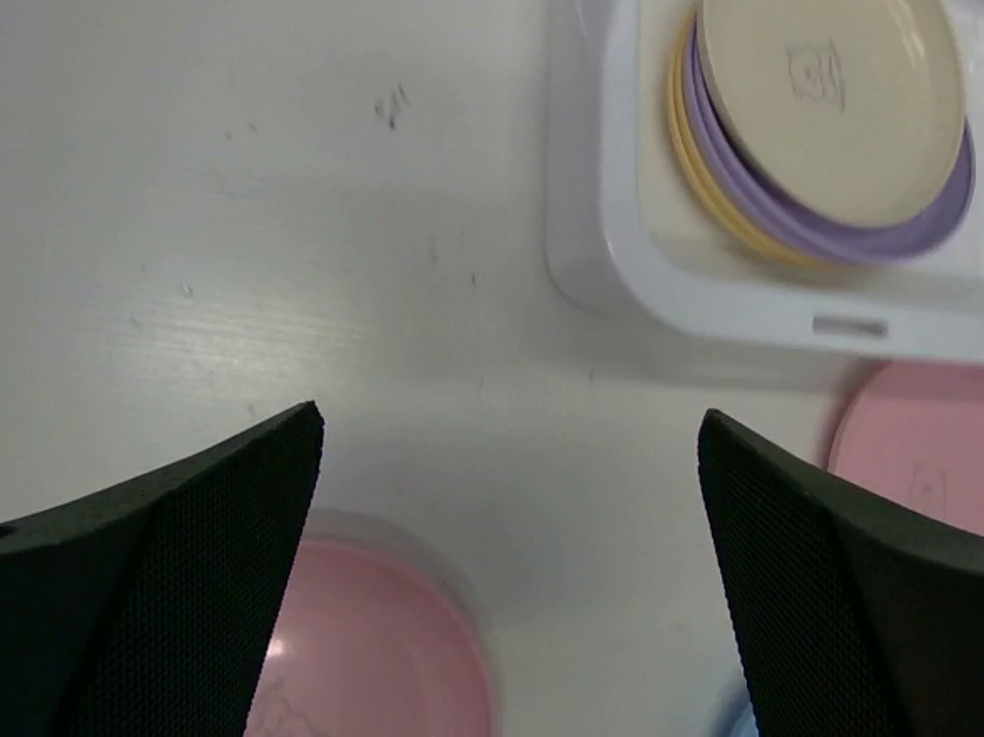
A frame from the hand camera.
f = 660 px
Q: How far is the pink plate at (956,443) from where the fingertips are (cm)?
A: That's about 42.2 centimetres.
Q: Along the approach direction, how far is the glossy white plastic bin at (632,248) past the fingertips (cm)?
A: Something like 8.6 centimetres.
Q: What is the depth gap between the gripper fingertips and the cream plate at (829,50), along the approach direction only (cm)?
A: 29.9 centimetres.
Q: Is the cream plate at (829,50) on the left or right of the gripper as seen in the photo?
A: right
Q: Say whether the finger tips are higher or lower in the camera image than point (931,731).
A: In the camera image, the finger tips appear higher than point (931,731).
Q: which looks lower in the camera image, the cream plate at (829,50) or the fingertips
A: In the camera image, the fingertips appear lower than the cream plate at (829,50).
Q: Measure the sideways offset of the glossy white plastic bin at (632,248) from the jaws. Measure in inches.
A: Roughly 1.5 inches to the right for the glossy white plastic bin at (632,248).
